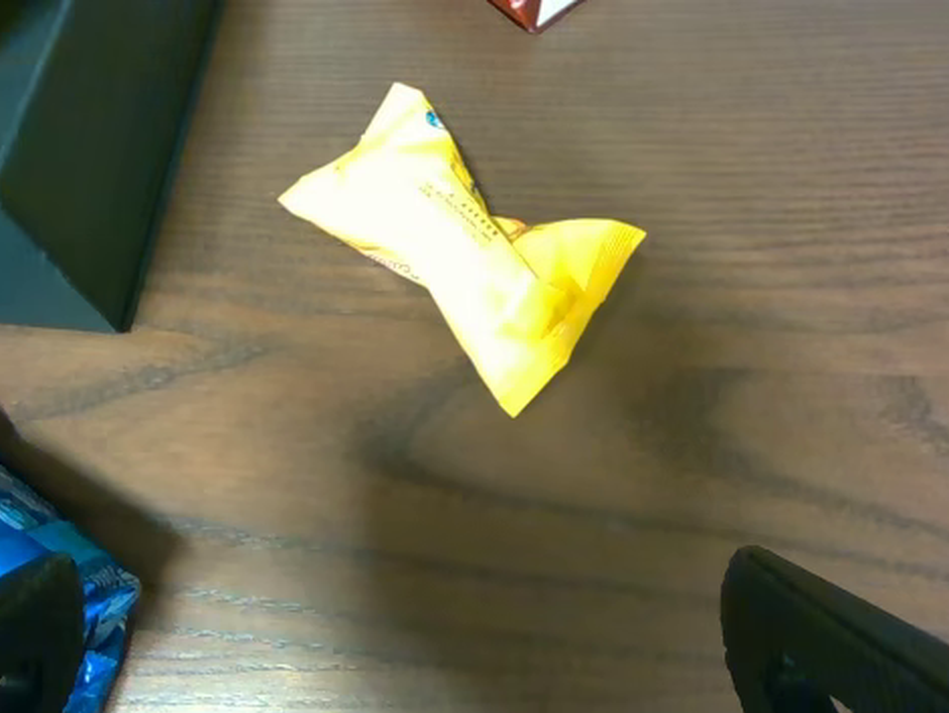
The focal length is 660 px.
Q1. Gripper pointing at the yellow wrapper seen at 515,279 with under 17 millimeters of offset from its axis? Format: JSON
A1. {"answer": false}

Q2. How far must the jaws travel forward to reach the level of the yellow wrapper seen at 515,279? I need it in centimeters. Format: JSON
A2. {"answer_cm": 10.7}

